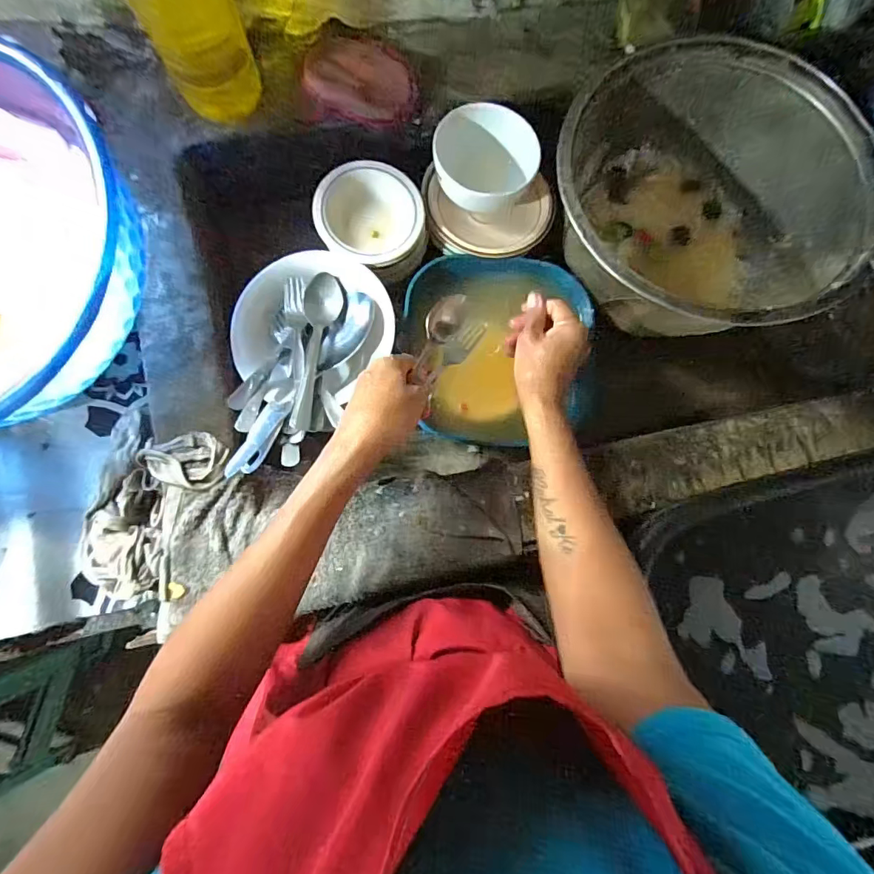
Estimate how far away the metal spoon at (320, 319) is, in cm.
47.7
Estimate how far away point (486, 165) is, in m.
0.476
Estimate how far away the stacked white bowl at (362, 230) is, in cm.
51.3
